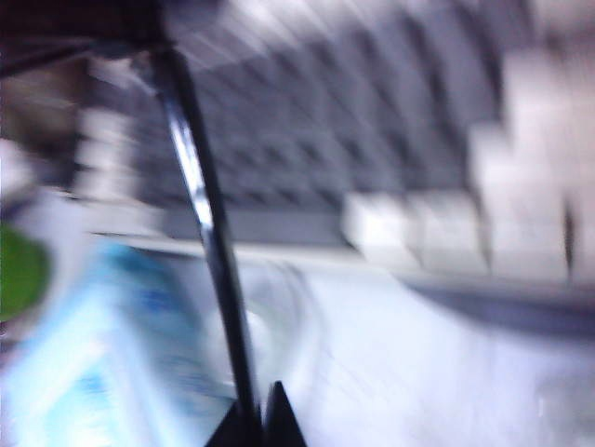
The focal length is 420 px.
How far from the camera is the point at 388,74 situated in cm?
16.9

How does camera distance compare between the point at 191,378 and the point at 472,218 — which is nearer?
the point at 472,218

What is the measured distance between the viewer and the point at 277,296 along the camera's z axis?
224 mm

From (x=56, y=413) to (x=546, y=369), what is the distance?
0.794 feet

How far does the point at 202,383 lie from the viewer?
210 mm

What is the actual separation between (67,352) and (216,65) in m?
0.180

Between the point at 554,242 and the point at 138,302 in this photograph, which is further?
the point at 138,302

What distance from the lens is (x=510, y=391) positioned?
163mm

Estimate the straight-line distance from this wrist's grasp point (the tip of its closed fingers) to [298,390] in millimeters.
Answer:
121

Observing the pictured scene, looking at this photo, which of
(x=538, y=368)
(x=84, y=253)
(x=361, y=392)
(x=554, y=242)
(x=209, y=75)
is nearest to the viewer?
(x=554, y=242)

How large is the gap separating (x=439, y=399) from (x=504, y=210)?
0.085 metres

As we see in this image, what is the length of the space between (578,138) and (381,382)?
12.4 cm

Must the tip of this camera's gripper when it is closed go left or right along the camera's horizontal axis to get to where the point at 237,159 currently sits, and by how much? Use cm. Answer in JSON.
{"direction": "left", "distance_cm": 2.4}

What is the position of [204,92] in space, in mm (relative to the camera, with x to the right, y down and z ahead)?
(-53, -70, 231)

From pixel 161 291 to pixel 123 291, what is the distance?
22 millimetres

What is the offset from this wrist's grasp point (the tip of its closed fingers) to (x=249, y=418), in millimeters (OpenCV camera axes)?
(-1, 0, -16)

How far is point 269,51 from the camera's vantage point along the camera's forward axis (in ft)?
0.682

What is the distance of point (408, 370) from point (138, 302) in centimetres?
14.5

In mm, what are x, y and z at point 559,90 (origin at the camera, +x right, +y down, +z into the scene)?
(82, -42, 137)

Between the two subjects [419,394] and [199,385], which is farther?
[199,385]

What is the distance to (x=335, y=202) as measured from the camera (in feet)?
0.585

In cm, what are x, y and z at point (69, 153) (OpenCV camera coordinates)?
(-17.7, -5.2, 32.3)

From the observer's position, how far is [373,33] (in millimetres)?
175

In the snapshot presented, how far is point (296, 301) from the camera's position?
22.0 centimetres

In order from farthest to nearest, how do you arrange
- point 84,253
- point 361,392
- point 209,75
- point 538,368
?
point 84,253
point 209,75
point 361,392
point 538,368

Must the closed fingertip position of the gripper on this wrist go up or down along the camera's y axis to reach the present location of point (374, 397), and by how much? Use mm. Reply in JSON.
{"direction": "down", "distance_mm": 41}

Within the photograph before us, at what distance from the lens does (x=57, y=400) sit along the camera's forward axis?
0.233m
